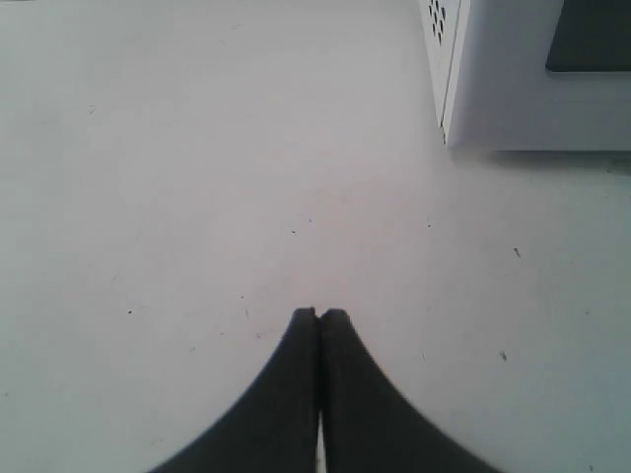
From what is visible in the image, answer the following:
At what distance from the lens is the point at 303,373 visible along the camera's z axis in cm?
8.6

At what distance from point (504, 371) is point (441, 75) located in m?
0.224

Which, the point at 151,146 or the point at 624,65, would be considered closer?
the point at 624,65

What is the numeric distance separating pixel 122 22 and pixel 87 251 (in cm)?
42.6

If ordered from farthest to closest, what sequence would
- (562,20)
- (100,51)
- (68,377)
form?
(100,51)
(562,20)
(68,377)

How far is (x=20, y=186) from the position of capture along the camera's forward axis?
371 mm

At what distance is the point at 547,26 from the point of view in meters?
0.278

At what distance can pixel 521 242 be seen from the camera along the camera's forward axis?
301 millimetres

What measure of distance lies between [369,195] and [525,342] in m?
0.140

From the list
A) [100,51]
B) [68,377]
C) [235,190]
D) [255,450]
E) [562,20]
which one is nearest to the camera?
[255,450]

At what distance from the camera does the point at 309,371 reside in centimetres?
8.7

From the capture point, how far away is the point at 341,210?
0.331m

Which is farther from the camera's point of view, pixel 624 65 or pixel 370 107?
pixel 370 107

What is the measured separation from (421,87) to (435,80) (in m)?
0.056

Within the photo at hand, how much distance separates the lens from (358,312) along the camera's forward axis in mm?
267

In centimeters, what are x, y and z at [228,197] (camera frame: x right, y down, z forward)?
(-6.1, -1.2, 34.8)

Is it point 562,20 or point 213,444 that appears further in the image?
point 562,20

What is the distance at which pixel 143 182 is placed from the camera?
1.204ft

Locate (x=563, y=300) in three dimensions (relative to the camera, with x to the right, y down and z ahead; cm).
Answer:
(13.7, 4.7, 26.8)

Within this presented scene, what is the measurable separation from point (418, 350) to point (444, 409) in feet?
0.104

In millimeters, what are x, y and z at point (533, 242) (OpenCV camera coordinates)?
(135, 17, 300)

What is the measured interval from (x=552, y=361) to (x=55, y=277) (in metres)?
0.282

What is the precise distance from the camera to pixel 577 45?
0.285 meters
